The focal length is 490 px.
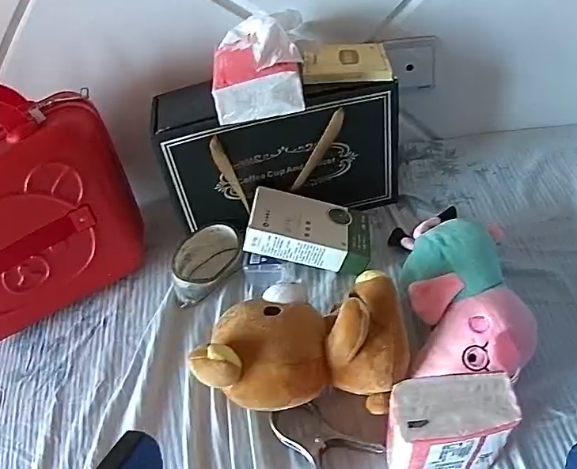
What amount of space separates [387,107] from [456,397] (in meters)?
0.347

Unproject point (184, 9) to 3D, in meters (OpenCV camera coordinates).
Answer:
(-0.135, -0.281, 0.551)

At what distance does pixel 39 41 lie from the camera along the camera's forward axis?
534mm

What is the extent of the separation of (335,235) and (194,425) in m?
0.253

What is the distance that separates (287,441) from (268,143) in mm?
314

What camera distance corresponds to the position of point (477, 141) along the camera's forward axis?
0.725 meters

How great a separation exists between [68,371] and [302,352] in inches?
12.25

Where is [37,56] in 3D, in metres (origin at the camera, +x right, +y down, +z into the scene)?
(-0.331, -0.238, 0.546)

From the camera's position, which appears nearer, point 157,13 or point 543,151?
point 157,13

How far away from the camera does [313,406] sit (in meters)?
0.431

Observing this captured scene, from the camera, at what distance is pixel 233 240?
1.877 ft

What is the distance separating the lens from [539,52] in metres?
0.650

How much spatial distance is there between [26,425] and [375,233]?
48.1 centimetres

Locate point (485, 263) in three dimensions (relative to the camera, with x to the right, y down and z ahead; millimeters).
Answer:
(188, 25, 438)

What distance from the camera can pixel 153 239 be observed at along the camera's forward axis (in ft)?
2.160

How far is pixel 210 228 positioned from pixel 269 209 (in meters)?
0.090

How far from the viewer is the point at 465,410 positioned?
11.71 inches

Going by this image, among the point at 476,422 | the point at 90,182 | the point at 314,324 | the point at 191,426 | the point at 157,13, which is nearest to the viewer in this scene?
the point at 476,422

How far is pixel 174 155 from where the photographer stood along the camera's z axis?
1.715 feet

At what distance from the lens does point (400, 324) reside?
394mm

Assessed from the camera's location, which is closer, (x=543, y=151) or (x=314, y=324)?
(x=314, y=324)

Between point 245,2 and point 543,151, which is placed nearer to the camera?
point 245,2

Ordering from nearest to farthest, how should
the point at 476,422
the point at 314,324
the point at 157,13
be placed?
the point at 476,422 < the point at 314,324 < the point at 157,13
